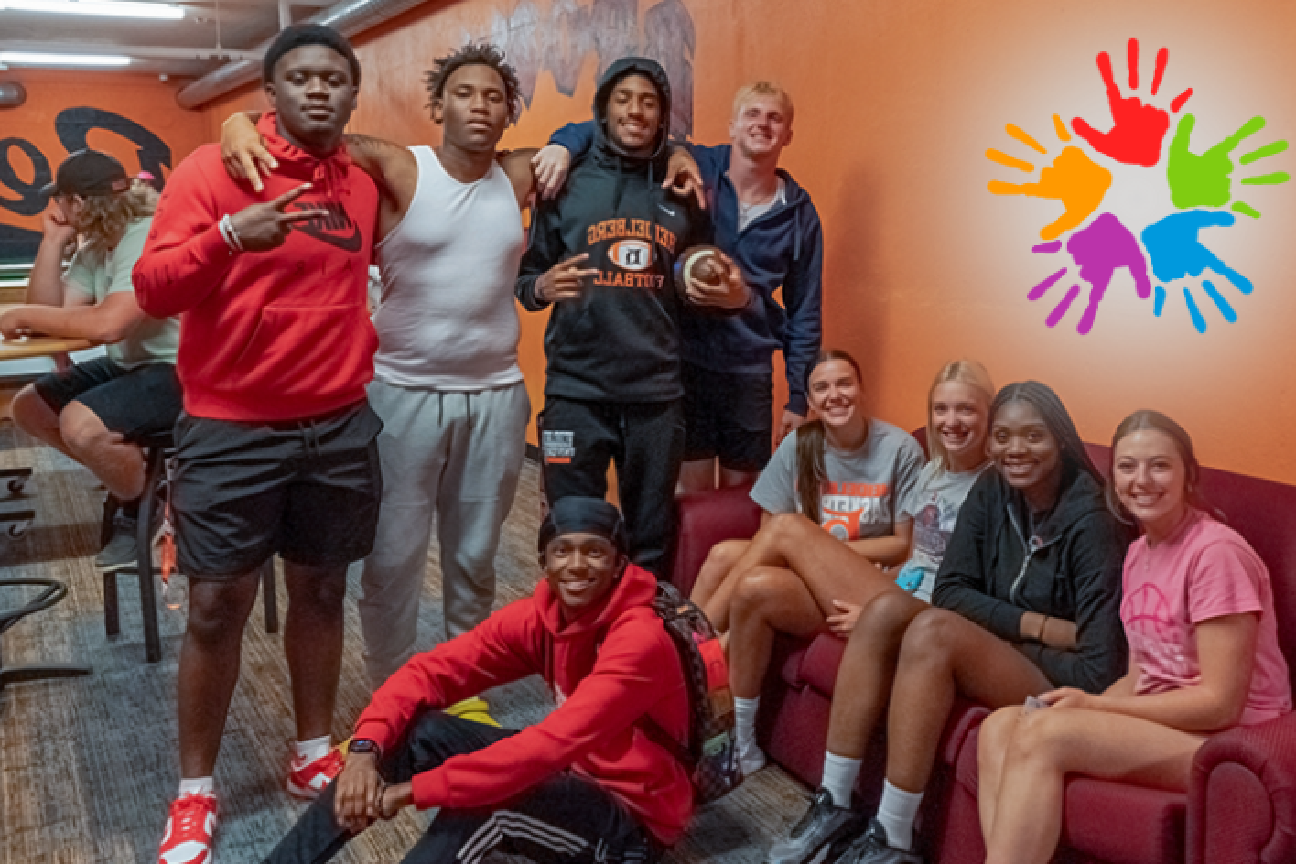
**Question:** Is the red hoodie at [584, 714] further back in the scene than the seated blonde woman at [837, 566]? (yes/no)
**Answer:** No.

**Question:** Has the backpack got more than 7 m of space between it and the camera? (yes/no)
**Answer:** No.

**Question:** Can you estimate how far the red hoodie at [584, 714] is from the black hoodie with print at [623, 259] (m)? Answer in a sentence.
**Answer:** I'd say 1.20 m.

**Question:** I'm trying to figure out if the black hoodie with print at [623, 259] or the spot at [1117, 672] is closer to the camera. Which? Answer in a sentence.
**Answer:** I'd say the spot at [1117, 672].

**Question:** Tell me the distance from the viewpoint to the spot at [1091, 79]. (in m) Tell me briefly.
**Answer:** 3.54 m.

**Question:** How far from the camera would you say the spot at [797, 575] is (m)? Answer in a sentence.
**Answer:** The depth is 4.11 m.

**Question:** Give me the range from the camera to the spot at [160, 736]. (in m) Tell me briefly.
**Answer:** About 3.99 m from the camera.

